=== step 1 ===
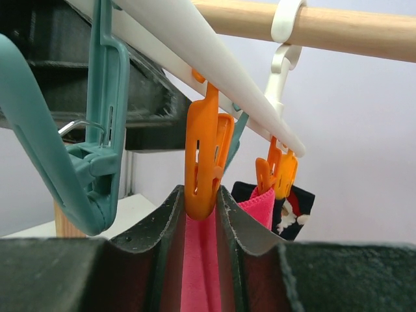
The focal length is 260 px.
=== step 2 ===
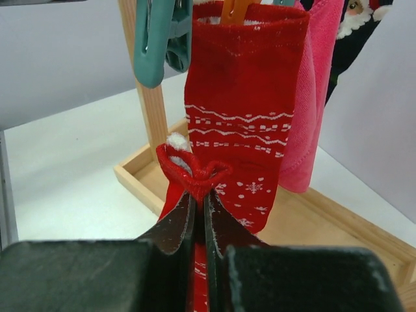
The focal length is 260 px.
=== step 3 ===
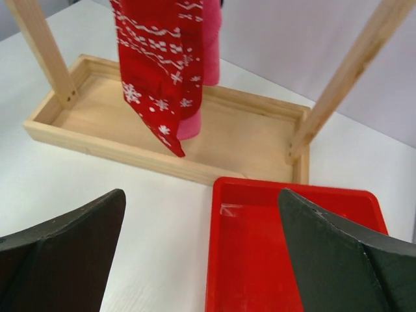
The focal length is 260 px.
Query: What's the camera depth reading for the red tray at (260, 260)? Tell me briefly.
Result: It's roughly 43.8 cm from the lens.
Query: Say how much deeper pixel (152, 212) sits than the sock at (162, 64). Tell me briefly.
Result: By about 26.1 cm.
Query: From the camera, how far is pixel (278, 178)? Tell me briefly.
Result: About 53.0 cm from the camera.
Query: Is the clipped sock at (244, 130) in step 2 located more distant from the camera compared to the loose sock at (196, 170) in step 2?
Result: Yes.
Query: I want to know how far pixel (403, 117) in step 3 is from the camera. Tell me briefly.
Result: 58.5 cm.
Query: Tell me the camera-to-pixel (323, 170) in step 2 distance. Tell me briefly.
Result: Estimated at 61.4 cm.
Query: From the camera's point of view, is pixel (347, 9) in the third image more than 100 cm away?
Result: No.
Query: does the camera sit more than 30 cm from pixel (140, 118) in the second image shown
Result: Yes.
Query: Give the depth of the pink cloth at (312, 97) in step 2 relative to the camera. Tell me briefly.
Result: About 22.4 cm from the camera.
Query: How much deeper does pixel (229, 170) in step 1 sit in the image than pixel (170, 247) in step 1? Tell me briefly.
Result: 59.7 cm, approximately.
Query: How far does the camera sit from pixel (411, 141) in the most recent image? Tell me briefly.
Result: Close to 61.7 cm.
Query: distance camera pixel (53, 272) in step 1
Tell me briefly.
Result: It's about 3.1 cm away.
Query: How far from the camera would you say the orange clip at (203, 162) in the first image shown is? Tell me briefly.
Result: Roughly 11.9 cm.
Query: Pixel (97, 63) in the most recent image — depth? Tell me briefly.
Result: Approximately 61.5 cm.
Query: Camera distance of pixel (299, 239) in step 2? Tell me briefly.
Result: I'd say 49.2 cm.
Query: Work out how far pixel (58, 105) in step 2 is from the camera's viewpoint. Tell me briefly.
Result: About 80.5 cm from the camera.
